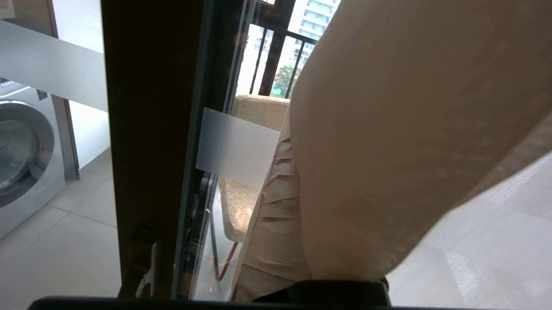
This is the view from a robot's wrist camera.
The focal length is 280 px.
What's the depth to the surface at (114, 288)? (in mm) Its depth is about 1257 millimeters.
